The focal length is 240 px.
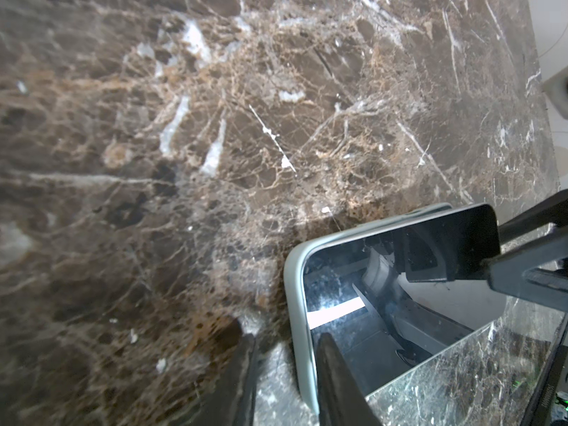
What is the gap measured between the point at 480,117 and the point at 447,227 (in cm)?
16.2

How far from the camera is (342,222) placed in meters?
0.130

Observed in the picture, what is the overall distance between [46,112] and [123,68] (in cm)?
2.6

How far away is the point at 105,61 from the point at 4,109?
0.031 metres

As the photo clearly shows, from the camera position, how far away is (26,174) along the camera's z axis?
6.9 cm

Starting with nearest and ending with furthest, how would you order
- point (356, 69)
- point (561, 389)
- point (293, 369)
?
point (293, 369), point (356, 69), point (561, 389)

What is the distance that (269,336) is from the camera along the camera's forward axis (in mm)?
104

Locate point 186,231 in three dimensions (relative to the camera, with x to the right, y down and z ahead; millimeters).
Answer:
(-37, 6, 90)

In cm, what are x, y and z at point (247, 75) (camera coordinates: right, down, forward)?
(-1.6, -5.7, 10.7)

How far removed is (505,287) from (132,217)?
180mm

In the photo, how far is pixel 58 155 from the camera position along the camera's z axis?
0.073 metres

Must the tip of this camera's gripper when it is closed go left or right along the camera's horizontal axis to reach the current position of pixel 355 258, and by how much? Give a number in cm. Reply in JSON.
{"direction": "right", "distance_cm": 3.4}

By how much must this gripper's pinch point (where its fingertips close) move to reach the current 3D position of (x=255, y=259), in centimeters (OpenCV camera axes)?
(-1.2, -3.2, 0.9)

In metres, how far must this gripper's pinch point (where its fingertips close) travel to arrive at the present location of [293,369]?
0.023

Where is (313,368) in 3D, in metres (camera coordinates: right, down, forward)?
(0.013, 0.061, 0.100)

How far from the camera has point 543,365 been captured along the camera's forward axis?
28.4 cm

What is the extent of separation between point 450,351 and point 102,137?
0.241 meters

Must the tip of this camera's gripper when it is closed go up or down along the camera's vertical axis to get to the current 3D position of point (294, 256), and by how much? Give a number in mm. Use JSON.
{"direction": "up", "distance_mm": 33}

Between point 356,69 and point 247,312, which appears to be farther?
point 356,69

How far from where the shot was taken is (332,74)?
5.28 inches

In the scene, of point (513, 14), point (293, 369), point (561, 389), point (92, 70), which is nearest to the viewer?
point (92, 70)

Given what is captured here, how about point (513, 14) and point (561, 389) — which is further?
point (513, 14)

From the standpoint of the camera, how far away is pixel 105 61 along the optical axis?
0.263ft

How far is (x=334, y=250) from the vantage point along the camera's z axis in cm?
10.8

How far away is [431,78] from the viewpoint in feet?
0.624

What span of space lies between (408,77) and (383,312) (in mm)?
154
